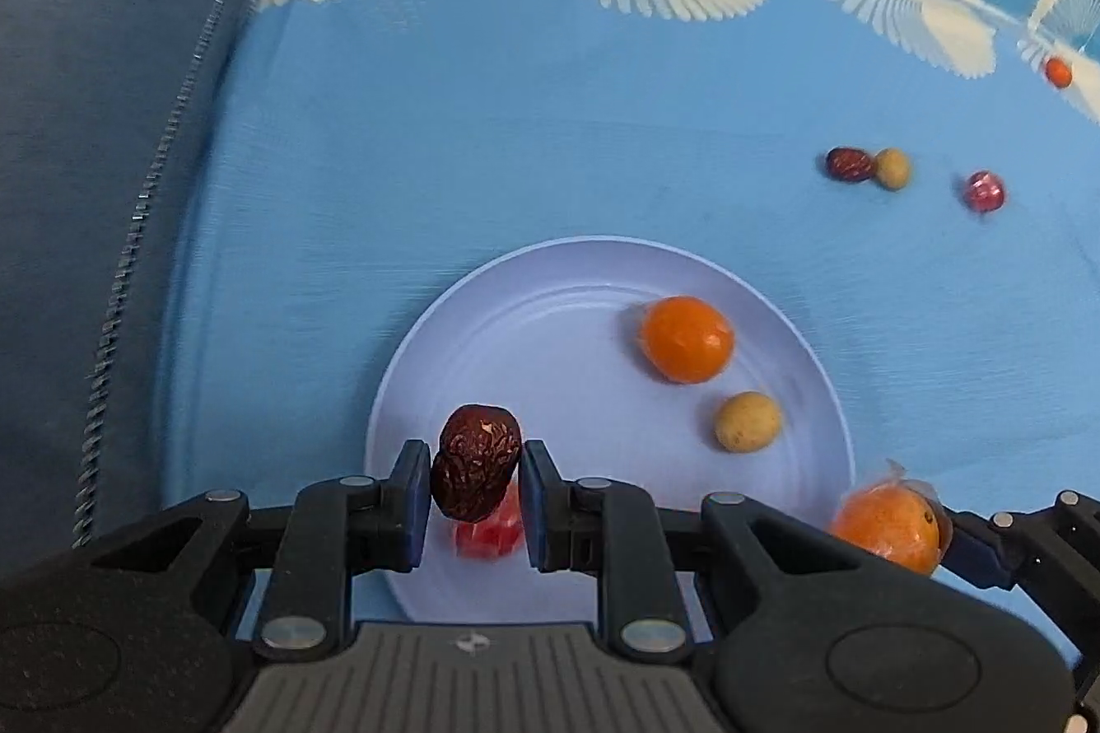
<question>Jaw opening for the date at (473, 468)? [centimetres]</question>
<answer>1.8 centimetres.</answer>
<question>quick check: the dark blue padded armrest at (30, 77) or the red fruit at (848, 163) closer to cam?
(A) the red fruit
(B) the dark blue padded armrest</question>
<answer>B</answer>
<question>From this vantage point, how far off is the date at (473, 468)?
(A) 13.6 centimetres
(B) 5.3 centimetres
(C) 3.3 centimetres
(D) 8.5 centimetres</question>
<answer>A</answer>
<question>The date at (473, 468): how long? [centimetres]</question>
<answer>2.9 centimetres.</answer>
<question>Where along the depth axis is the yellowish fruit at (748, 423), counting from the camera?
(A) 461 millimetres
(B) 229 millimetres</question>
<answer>B</answer>
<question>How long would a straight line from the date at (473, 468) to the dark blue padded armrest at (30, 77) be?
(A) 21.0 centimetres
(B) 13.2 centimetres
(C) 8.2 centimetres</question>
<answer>A</answer>
